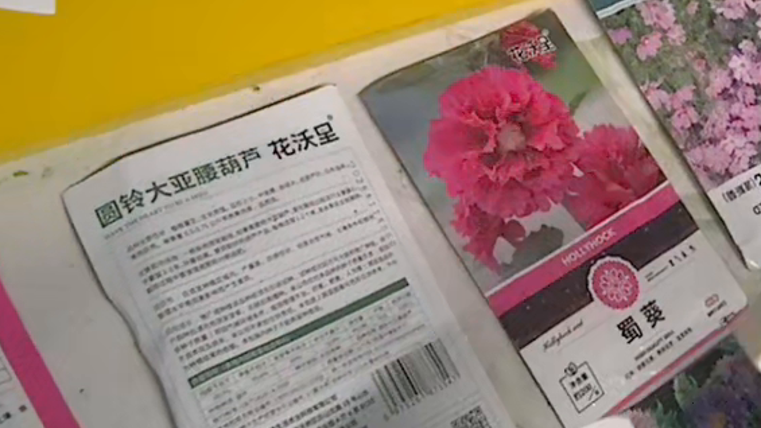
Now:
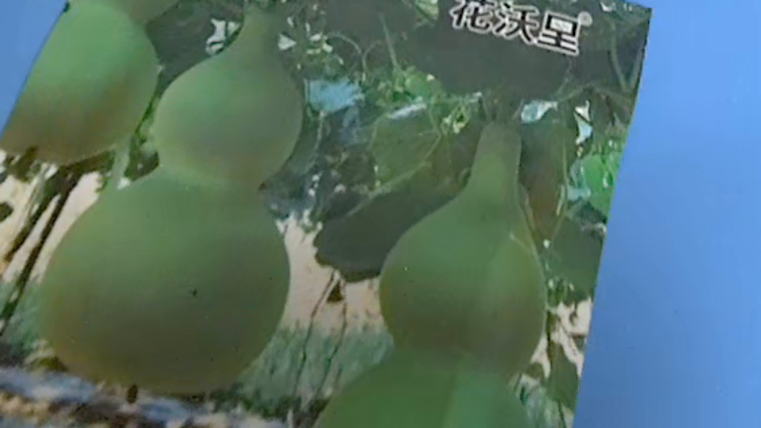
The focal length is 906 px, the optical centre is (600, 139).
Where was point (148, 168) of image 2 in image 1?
out of view
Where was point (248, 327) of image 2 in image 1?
out of view
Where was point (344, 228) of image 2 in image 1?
out of view
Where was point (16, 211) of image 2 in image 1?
out of view
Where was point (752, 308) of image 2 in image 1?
out of view
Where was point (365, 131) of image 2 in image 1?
out of view
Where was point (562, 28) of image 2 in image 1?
out of view
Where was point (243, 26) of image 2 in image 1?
out of view
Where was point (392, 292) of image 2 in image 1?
out of view
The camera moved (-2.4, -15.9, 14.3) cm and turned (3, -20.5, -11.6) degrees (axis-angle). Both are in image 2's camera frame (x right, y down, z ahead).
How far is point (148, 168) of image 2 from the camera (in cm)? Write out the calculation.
In image 1: out of view, so can't triangulate
Depth by eye ≈ 16.5 cm
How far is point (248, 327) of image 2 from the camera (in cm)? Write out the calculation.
In image 1: out of view, so can't triangulate
Depth by eye ≈ 15.6 cm
